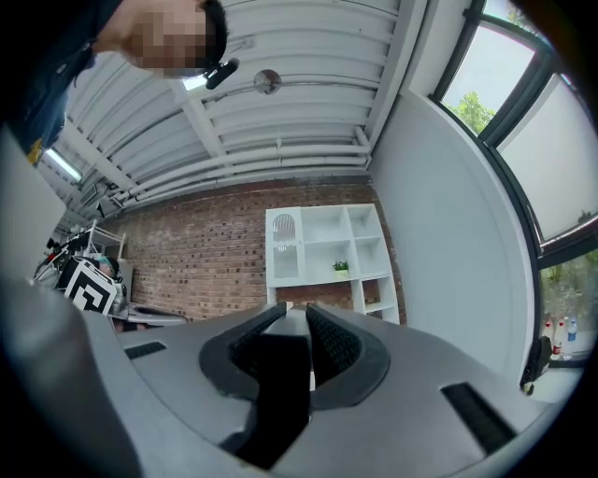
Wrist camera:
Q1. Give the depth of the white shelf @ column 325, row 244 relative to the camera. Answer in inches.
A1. ~46.5 in

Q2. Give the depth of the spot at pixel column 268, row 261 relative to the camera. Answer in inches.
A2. ~41.9 in

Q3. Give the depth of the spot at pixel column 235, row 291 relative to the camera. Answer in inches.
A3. ~50.8 in

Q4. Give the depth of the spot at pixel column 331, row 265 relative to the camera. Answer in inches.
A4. ~50.8 in

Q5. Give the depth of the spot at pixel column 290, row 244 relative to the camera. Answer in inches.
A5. ~43.6 in

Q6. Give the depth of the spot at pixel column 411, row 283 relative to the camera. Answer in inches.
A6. ~45.0 in

